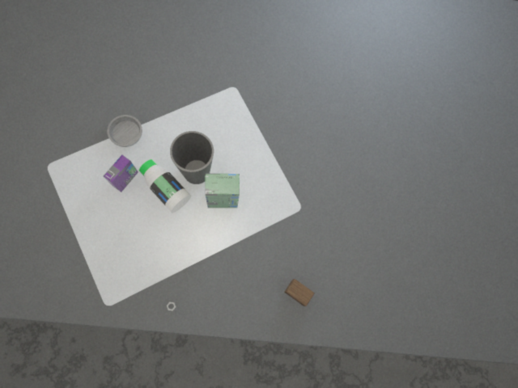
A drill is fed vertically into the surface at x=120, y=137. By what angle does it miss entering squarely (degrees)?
1

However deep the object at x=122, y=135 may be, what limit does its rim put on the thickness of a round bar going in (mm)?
53

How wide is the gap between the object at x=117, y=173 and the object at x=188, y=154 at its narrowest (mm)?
71

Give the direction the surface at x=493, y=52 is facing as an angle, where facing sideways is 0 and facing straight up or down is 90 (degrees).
90

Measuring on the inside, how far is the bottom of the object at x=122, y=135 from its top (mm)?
11

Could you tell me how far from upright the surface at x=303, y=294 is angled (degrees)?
90

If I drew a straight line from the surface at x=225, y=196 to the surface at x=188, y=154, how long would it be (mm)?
119

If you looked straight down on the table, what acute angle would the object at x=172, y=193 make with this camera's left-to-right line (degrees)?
47

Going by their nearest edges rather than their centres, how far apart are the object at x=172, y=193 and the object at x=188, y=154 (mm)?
12

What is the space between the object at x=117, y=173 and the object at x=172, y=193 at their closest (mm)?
7

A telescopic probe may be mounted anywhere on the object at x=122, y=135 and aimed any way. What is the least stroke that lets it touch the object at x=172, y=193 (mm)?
48

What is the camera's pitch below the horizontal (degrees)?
75

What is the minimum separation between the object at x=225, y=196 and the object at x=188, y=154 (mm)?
6

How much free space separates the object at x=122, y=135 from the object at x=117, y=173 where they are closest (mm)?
34

